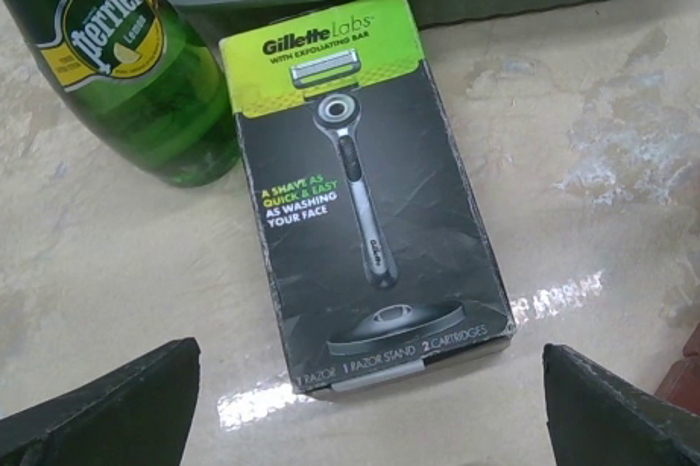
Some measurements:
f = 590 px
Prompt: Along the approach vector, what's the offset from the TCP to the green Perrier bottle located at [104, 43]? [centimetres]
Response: About 12.9cm

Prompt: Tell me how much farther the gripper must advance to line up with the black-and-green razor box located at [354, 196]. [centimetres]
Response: About 12.0cm

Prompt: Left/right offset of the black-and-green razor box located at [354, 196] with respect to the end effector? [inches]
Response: Left by 0.5in

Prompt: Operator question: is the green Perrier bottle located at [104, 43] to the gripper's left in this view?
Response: Yes

